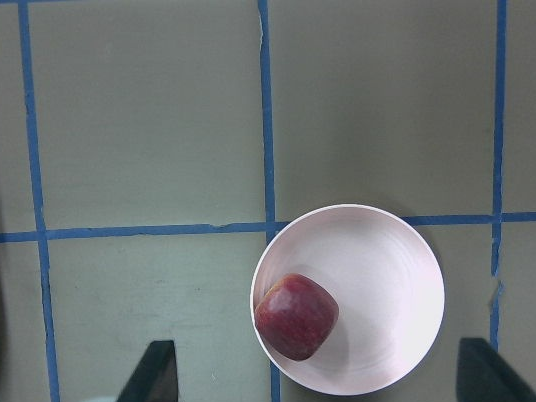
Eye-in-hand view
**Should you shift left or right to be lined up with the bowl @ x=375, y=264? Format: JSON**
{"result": "right"}

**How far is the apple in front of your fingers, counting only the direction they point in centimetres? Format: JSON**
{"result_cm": 25}

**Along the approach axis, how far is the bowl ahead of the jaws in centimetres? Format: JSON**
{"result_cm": 33}

